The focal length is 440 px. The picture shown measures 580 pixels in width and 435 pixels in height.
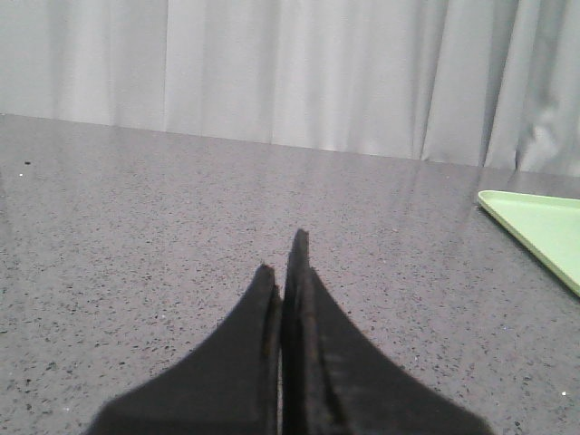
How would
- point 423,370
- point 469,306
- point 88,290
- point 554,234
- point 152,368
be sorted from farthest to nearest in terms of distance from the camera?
point 554,234, point 469,306, point 88,290, point 423,370, point 152,368

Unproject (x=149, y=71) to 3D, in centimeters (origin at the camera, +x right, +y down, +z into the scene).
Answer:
(-22.6, -20.2, 71.6)

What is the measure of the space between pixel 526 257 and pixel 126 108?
621 millimetres

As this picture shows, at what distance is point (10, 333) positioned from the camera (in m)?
0.24

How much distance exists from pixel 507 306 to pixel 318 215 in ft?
0.64

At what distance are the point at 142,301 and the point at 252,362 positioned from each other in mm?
234

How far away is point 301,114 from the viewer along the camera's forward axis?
0.74m

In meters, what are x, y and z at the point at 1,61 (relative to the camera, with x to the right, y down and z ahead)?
(-0.464, -0.218, 0.717)

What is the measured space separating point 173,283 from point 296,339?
233mm

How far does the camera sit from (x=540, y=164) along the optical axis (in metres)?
0.76

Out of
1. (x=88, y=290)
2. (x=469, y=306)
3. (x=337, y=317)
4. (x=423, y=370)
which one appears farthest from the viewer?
(x=469, y=306)

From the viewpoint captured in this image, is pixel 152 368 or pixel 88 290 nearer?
pixel 152 368

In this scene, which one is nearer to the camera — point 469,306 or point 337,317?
point 337,317

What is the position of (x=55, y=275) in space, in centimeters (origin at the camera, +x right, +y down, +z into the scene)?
(-15.9, 5.3, 30.4)

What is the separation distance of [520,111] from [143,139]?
606 millimetres

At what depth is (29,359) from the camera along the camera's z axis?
0.23 m

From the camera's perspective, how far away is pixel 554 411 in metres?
0.23

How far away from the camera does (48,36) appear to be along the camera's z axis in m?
0.70

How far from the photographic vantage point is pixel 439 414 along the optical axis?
0.06 meters

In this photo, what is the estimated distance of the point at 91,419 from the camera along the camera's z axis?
0.20 metres

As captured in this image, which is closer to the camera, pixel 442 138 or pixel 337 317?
pixel 337 317

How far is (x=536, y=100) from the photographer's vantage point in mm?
738

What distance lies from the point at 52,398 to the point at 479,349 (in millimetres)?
236
